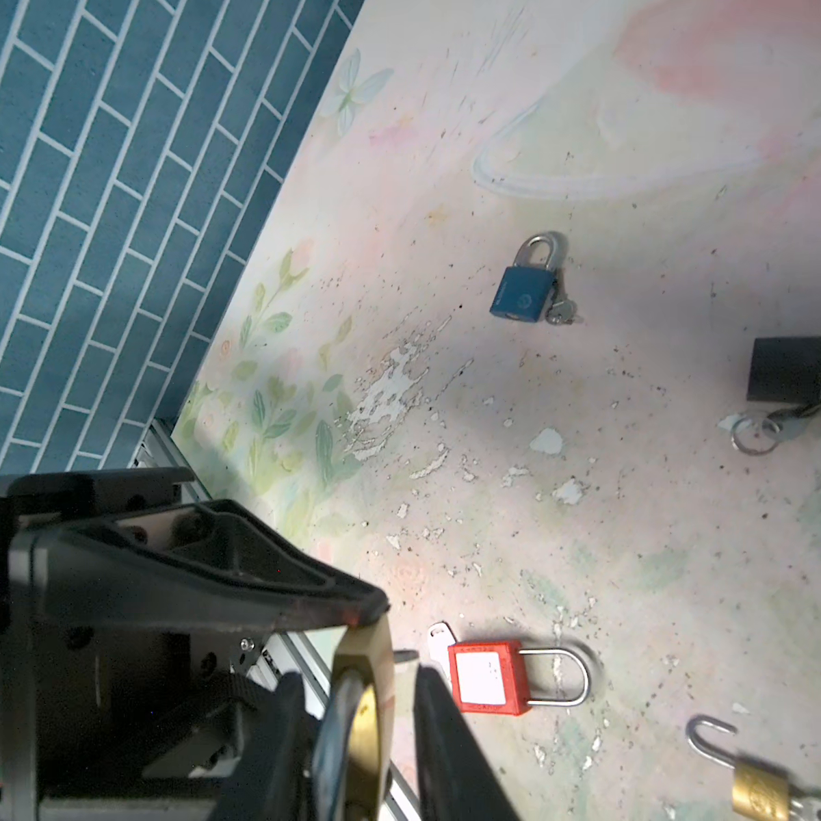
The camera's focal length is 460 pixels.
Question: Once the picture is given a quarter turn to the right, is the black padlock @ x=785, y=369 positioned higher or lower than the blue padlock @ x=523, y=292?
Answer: lower

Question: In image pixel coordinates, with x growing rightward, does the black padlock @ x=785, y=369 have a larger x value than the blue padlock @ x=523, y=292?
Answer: yes

